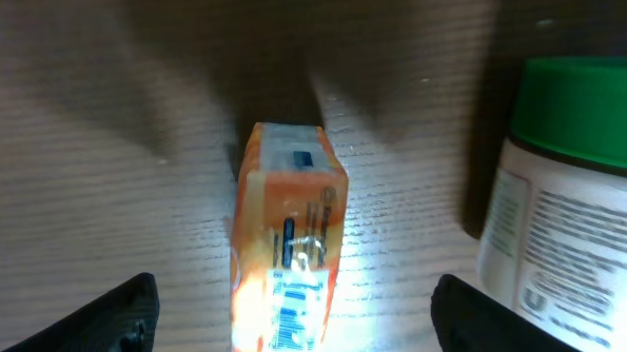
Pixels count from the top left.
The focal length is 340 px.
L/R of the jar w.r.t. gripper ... Right
